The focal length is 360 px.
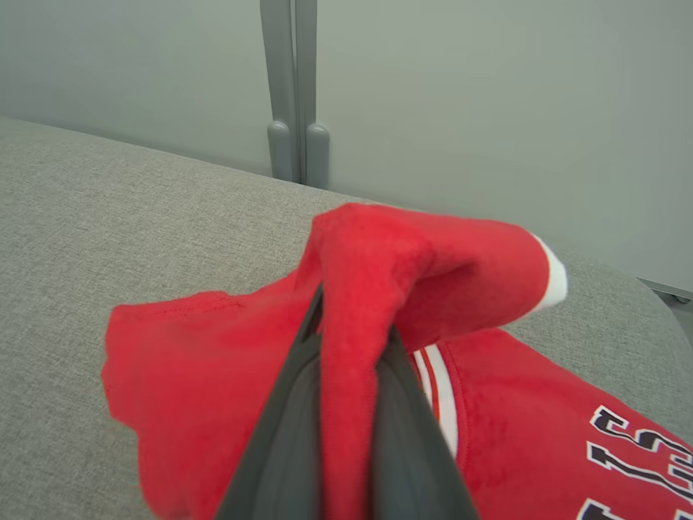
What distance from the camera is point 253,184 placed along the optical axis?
31.9 centimetres

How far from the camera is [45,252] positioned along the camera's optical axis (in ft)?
0.807

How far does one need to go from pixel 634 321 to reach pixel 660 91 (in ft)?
1.100

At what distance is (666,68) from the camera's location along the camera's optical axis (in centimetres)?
40.0

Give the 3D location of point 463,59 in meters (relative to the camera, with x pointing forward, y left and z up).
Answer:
(0.454, -0.150, 0.257)

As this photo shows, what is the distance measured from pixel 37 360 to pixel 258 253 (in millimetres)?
151

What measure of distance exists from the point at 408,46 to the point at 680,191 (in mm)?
436

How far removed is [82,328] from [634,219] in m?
0.717

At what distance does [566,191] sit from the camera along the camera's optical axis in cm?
55.8

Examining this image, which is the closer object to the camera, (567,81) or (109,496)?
(109,496)

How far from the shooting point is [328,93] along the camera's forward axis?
1.725 feet

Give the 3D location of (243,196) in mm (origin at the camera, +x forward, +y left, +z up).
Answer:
(305, 89, 55)

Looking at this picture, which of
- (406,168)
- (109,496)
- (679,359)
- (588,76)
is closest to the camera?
(109,496)

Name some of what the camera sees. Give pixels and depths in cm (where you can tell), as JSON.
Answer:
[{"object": "garment", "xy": [449, 267]}, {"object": "grey post", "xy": [287, 86], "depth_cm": 52.3}]

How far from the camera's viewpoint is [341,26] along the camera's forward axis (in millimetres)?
451

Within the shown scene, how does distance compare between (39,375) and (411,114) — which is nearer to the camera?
(39,375)

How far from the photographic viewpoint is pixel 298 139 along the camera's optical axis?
0.599 m

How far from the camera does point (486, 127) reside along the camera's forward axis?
1.688ft
